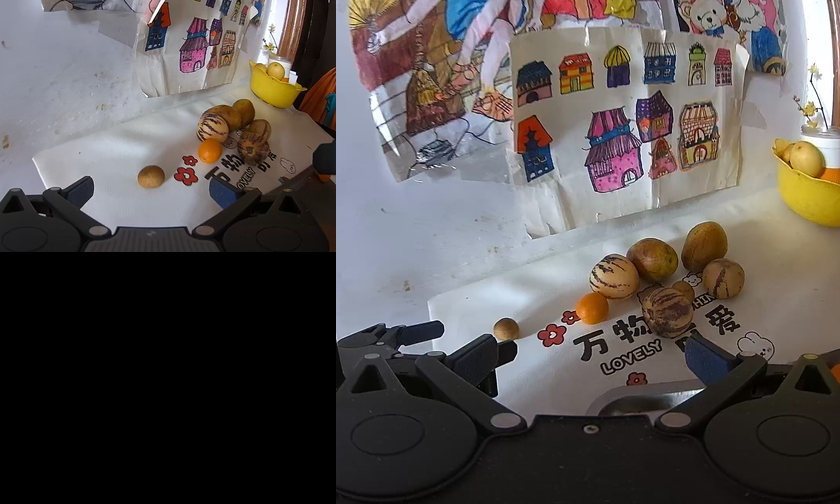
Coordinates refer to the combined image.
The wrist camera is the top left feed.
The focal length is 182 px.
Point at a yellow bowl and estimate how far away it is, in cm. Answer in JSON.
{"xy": [272, 91], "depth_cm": 44.8}
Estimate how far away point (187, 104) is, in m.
0.385
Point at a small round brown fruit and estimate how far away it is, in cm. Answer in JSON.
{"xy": [151, 176], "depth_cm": 19.2}
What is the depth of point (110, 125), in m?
0.282
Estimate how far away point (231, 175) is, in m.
0.239
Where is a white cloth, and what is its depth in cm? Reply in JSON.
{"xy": [113, 150], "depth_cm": 24.2}
